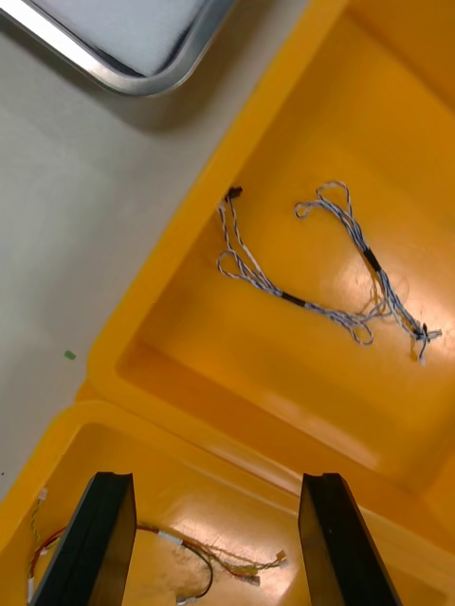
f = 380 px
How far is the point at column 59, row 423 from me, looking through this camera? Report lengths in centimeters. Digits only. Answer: 21.3
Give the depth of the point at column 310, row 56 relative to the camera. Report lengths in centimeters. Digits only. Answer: 18.7
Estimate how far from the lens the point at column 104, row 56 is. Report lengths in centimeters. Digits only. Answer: 23.3
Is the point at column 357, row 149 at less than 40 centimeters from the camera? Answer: yes
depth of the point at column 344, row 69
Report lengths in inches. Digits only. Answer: 10.0
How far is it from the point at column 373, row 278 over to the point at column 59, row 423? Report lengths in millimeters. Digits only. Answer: 240
